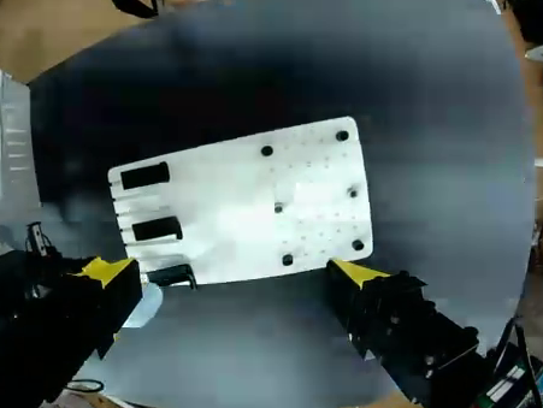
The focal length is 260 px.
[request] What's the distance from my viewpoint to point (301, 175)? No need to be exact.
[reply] 26 centimetres
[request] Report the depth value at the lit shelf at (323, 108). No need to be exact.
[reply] can't see any lit shelf
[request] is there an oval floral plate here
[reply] no
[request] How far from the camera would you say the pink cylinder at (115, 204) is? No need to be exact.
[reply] pink cylinder not found
